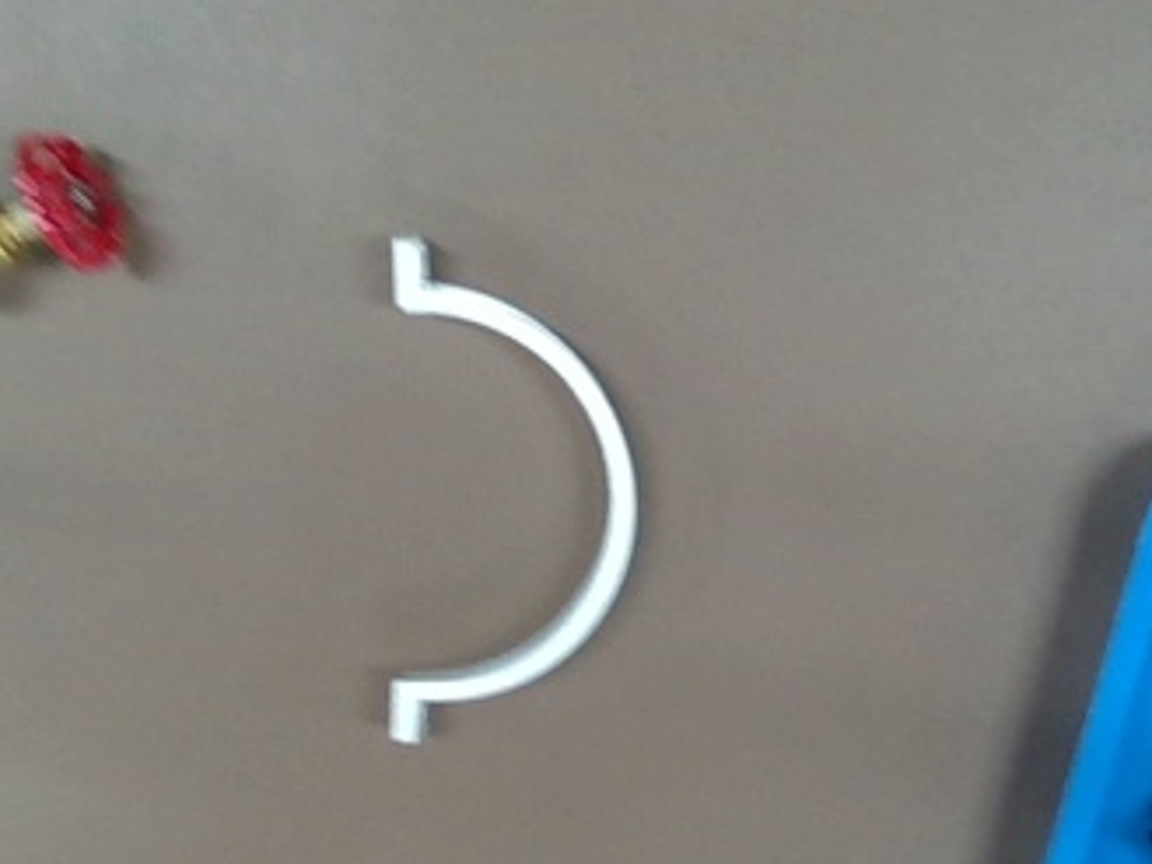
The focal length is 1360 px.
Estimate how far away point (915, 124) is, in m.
0.508
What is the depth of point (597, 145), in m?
0.512
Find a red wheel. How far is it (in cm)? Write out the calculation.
Location: (64, 187)
Endpoints: (35, 138), (111, 264)
Size in the image = √((111 - 35)² + (264 - 138)²) = 147 px
Physical size ≈ 5.0 cm
Distance from the camera = focal length · physical size / size in the image = 1360 · 5.0 / 147 = 46.3 cm
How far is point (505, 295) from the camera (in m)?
0.527
